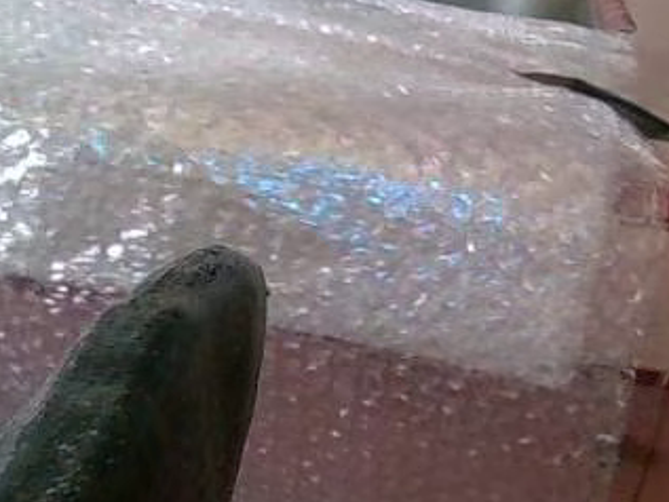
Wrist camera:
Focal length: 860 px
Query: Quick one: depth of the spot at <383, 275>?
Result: 29.2 cm, roughly.
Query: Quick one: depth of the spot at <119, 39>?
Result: 34.6 cm, roughly.
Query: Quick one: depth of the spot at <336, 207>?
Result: 28.9 cm, roughly.
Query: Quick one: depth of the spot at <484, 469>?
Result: 32.5 cm, roughly.
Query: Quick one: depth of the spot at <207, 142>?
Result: 29.7 cm, roughly.
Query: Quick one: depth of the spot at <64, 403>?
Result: 6.9 cm, roughly.
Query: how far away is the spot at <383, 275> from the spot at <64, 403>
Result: About 22.7 cm, straight-line.
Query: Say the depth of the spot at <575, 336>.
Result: Roughly 28.2 cm.
